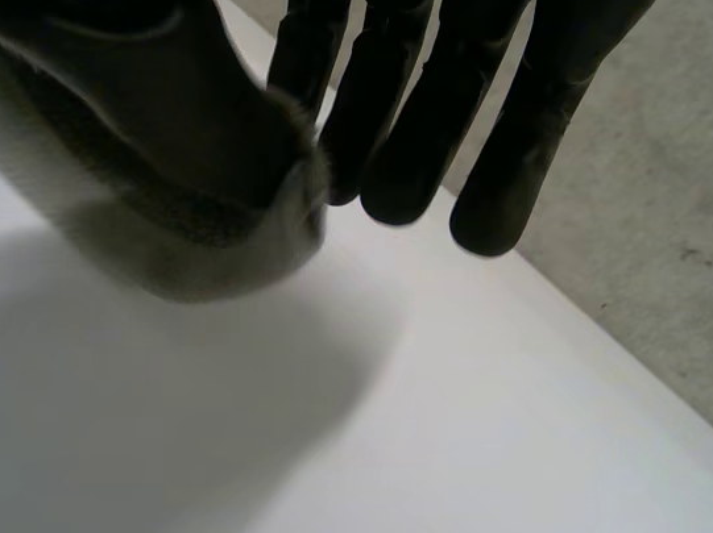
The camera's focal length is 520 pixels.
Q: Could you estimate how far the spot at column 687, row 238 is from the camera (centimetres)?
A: 49.8 centimetres
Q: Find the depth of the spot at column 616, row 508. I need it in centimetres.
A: 23.7 centimetres
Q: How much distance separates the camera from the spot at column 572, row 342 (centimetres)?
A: 41.4 centimetres
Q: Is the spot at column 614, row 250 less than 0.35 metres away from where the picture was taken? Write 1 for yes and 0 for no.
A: 0
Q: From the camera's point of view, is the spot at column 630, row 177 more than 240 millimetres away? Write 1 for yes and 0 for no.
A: 1
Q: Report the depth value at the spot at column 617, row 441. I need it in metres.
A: 0.302 metres
